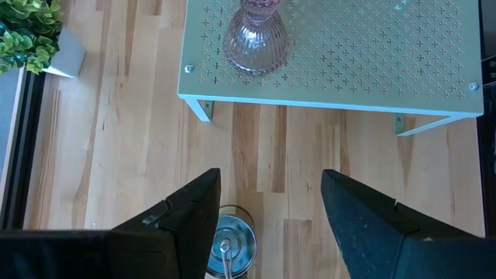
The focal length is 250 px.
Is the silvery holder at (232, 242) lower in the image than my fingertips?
Yes.
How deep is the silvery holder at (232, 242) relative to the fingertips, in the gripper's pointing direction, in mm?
It's 151 millimeters.
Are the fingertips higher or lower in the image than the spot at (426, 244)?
In the image, the fingertips appear higher than the spot at (426, 244).
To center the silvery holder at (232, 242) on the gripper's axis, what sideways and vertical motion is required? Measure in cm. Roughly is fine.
It's 3 centimeters left and 17 centimeters down in the gripper's frame.
